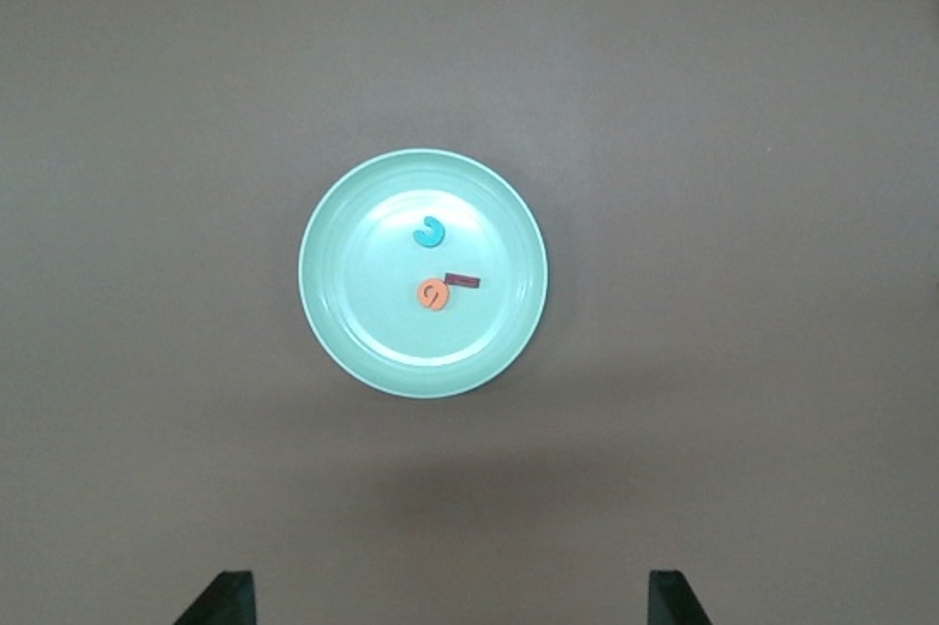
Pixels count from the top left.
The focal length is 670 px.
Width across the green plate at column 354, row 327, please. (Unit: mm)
197 millimeters
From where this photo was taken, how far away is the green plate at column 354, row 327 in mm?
544 millimeters
